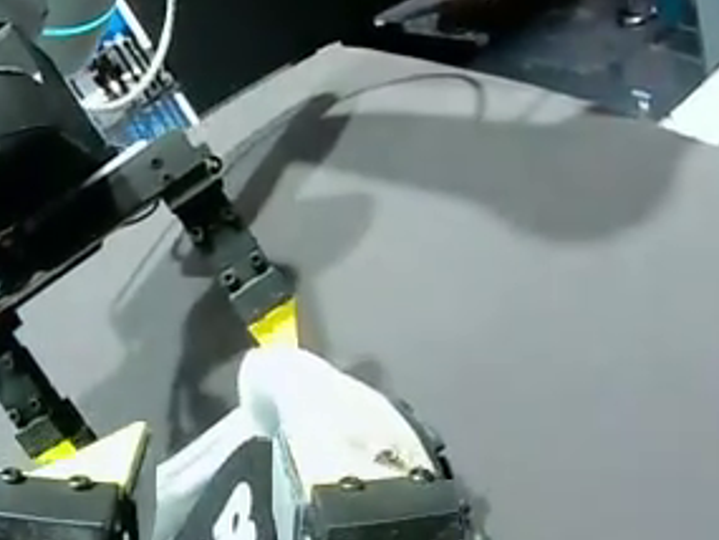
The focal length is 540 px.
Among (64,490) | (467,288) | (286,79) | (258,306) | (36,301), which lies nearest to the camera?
(64,490)

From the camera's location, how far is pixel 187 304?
416 millimetres

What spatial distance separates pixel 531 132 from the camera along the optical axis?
40.6 cm

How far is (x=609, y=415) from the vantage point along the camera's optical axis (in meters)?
0.209

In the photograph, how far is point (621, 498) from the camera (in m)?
0.178

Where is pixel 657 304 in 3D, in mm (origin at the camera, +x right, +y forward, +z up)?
(151, 238, -19)

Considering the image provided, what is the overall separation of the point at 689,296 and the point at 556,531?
0.132m

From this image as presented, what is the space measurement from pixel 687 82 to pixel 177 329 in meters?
2.108

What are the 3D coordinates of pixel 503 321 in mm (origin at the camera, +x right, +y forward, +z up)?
(77, 277, -28)

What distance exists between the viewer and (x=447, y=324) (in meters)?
0.292

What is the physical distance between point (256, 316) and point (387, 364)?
112 millimetres

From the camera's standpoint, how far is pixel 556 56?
90.27 inches

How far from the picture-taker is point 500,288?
0.296 meters

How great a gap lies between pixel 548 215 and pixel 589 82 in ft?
6.639

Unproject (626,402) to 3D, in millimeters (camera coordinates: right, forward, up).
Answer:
(120, 209, -58)

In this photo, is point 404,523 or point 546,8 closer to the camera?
point 404,523

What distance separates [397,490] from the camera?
8.8 centimetres

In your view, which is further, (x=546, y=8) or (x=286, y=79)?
(x=546, y=8)

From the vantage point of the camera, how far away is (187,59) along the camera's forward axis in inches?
81.56

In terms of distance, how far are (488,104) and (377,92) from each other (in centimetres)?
18.9

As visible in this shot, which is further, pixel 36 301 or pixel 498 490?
pixel 36 301

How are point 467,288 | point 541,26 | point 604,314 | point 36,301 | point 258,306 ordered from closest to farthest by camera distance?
1. point 258,306
2. point 604,314
3. point 467,288
4. point 36,301
5. point 541,26

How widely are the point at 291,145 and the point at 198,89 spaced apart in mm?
1796
